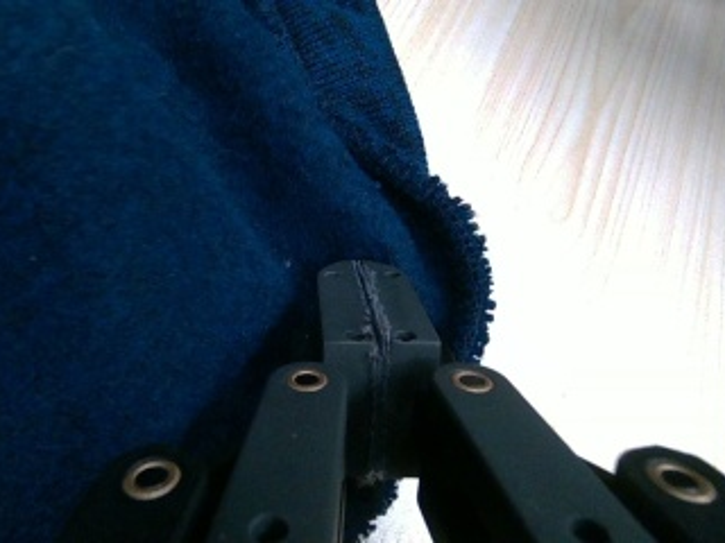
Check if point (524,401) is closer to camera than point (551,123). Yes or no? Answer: yes
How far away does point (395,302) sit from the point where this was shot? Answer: roughly 0.086 meters
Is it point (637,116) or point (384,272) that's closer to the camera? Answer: point (384,272)
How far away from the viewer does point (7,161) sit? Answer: roughly 0.078 meters
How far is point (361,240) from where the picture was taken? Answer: roughly 0.100 meters
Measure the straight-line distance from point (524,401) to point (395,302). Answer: roughly 0.027 meters
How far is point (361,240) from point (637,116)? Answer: roughly 0.138 meters
